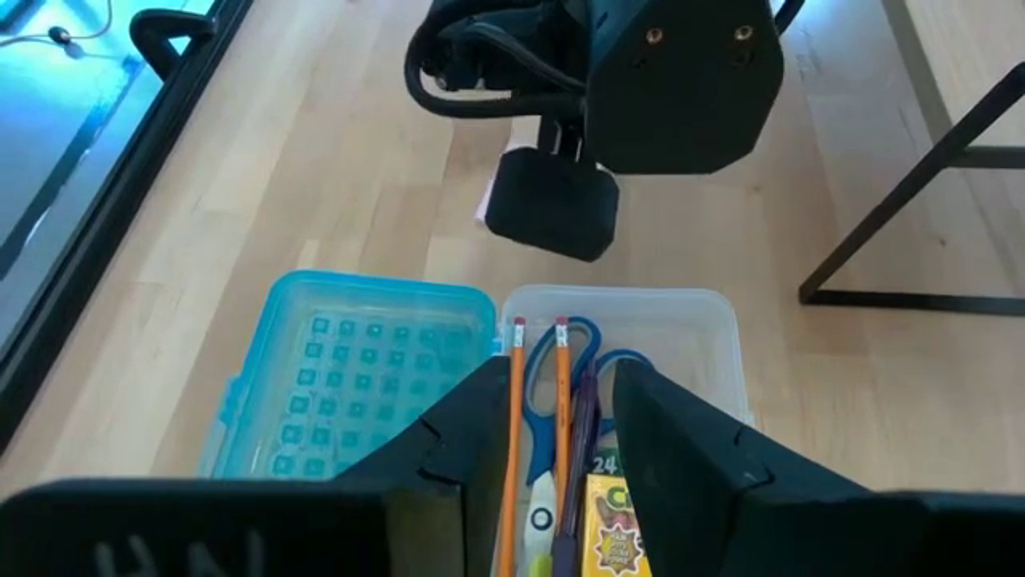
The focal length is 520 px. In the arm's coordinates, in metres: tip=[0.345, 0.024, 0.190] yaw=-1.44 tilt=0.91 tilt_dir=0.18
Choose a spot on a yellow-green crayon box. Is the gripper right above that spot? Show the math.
Yellow-green crayon box: at (610, 529)
Going straight down, the gripper lands at: (561, 520)
Error right in the image ≈ 0.022 m
Error up in the image ≈ -0.006 m
Image right, in the arm's axes = (cos(yaw), sin(yaw)) = (cos(-1.44), sin(-1.44)) = (0.130, -0.991)
Image up, in the arm's axes = (-sin(yaw), cos(yaw)) = (0.991, 0.130)
Move = error right × image right + error up × image up = 0.022 × (0.130, -0.991) + (-0.006) × (0.991, 0.130) = (-0.003, -0.023) m
New position = tip + move = (0.345, 0.024) + (-0.003, -0.023) = (0.342, 0.001) m
Length of the move = √((-0.003)² + (-0.023)²) = 0.023 m
Lined up (within 0.02 m)? 0.023 ≥ 0.02, so no
